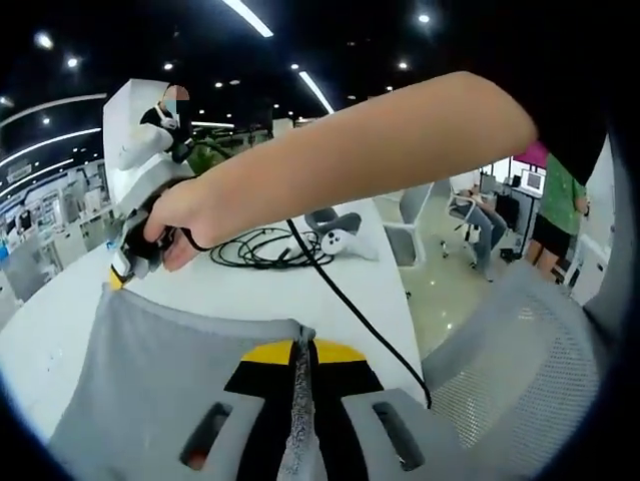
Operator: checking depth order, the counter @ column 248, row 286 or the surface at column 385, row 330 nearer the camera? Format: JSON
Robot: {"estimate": "surface at column 385, row 330"}
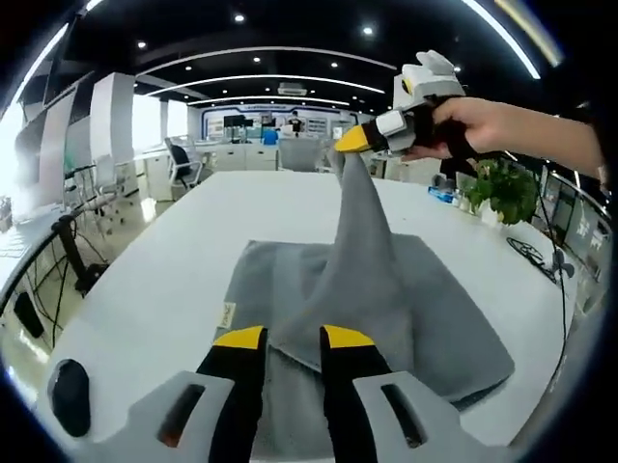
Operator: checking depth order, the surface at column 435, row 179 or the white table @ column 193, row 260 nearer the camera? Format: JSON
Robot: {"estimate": "white table @ column 193, row 260"}
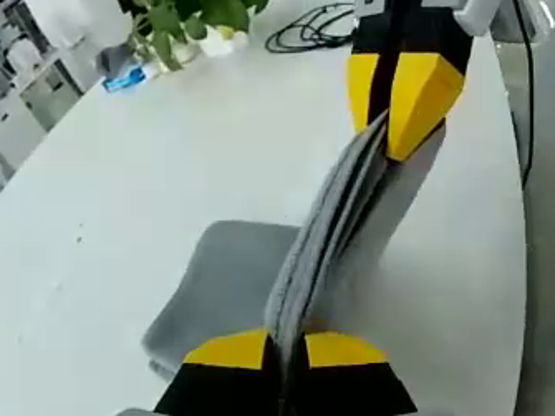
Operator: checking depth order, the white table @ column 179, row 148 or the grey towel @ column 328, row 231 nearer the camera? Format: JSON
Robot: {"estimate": "grey towel"}
